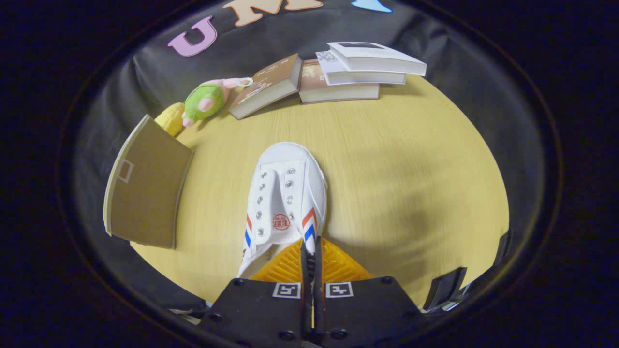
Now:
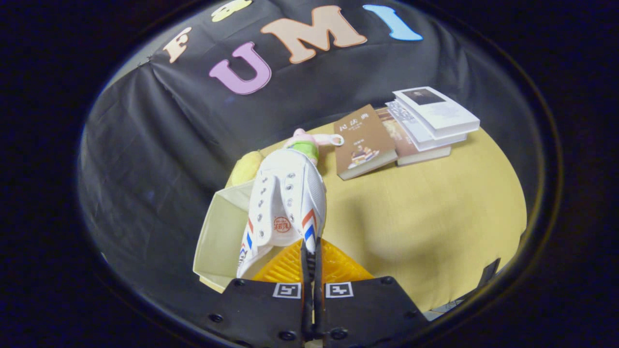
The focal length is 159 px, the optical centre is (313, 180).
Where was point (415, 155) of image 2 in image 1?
[323, 90]
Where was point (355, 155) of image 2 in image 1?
[250, 91]
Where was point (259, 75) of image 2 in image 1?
[206, 39]
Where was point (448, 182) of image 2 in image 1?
[366, 122]
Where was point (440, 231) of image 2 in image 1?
[342, 185]
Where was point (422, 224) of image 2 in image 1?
hidden
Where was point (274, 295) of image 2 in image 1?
on the gripper
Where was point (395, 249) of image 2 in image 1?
hidden
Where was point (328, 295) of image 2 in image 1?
on the gripper
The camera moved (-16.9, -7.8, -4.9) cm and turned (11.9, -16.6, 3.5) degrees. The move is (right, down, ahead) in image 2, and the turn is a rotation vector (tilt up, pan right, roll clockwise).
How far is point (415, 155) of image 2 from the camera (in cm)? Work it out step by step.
Same point in image 1: (323, 90)
Lens distortion: too large to triangulate
Estimated depth ≈ 34.1 cm
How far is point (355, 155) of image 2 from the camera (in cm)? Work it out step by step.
Same point in image 1: (250, 91)
Lens distortion: too large to triangulate
Estimated depth ≈ 40.7 cm
